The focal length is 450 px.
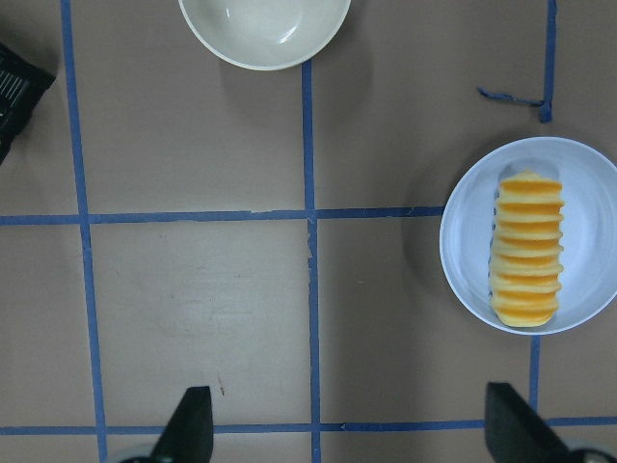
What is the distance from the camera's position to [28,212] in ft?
1.549

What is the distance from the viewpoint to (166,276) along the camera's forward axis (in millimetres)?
480

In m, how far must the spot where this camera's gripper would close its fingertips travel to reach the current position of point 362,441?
0.387

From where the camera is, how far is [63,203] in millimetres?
470

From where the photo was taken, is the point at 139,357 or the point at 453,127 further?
the point at 139,357

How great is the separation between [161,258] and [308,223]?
161 millimetres

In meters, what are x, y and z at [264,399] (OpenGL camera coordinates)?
(-0.052, -0.185, -0.497)

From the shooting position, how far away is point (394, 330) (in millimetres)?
485

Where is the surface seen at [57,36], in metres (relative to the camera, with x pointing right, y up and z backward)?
(-0.256, 0.199, -0.449)

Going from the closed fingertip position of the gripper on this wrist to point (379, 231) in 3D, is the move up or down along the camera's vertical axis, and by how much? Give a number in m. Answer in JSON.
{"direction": "up", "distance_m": 0.059}

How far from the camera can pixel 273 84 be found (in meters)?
0.453

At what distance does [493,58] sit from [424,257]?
0.694 feet

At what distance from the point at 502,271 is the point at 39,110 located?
1.629 ft

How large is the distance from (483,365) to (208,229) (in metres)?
0.332

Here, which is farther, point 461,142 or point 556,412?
point 556,412

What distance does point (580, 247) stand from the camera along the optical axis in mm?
471

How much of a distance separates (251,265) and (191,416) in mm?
355

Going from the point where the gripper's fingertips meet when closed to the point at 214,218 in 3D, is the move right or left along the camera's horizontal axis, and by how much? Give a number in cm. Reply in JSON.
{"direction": "left", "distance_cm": 11.4}

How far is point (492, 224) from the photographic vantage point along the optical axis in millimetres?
466

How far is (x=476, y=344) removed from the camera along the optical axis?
0.487 meters

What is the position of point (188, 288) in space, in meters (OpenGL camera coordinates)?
(-0.132, -0.060, -0.481)

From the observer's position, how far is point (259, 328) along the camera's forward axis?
0.486 meters

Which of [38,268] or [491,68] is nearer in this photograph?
[491,68]

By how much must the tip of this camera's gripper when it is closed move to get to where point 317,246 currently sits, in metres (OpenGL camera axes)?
(-0.005, 0.044, -0.313)

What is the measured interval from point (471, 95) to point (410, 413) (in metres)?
0.346
